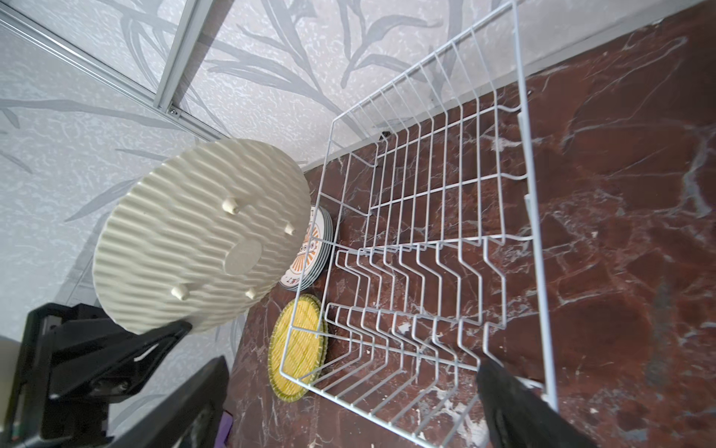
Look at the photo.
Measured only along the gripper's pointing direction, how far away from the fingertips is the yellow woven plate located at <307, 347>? 0.281 m from the fingertips.
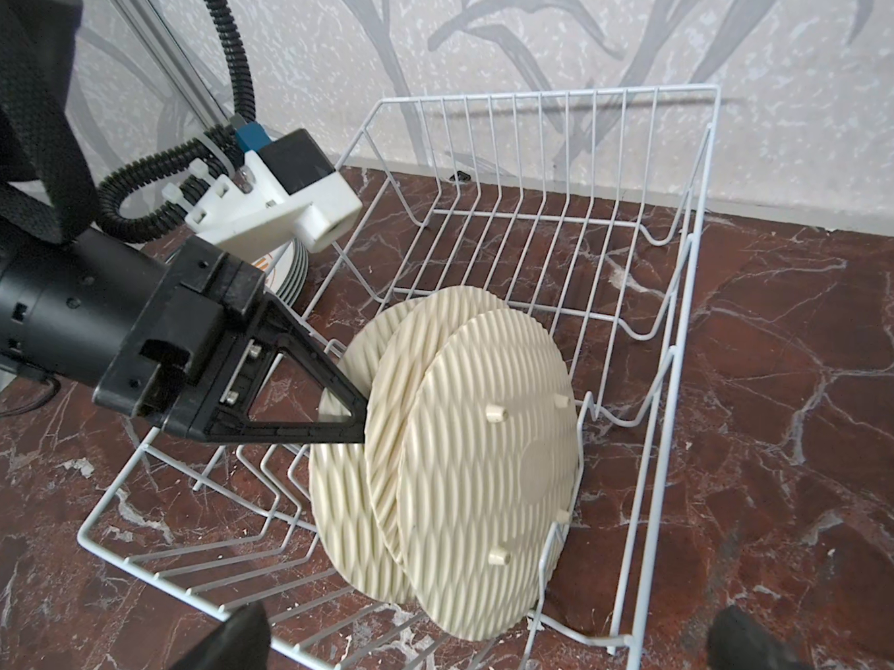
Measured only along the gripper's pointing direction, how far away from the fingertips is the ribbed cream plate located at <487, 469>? 0.123 m from the fingertips.
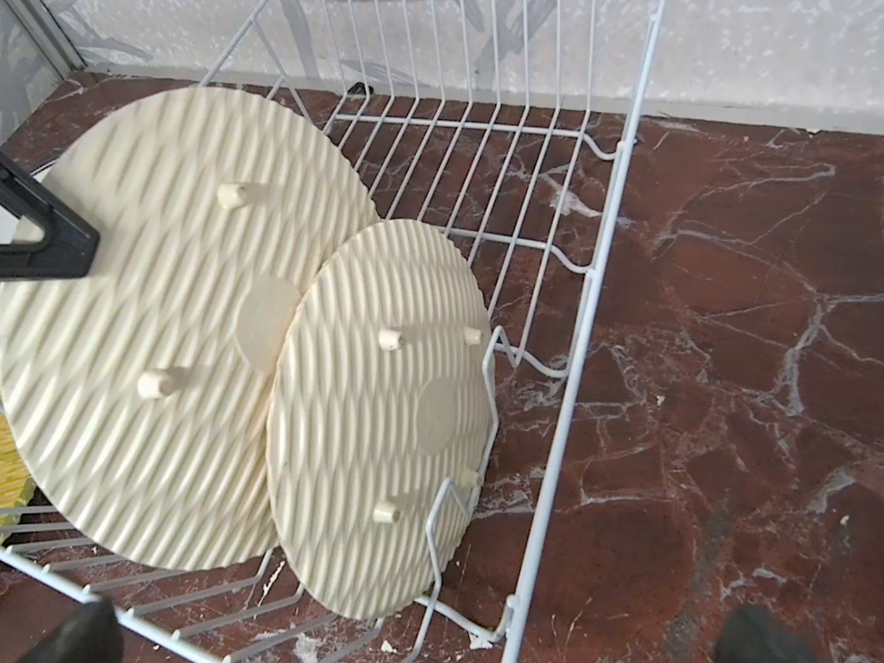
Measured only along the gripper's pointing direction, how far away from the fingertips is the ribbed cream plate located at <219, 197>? 0.156 m from the fingertips.
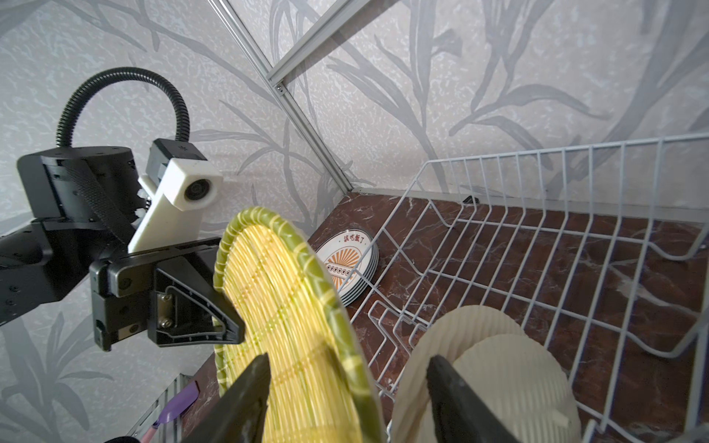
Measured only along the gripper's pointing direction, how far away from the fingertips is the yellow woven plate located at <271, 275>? 0.044 m from the fingertips.
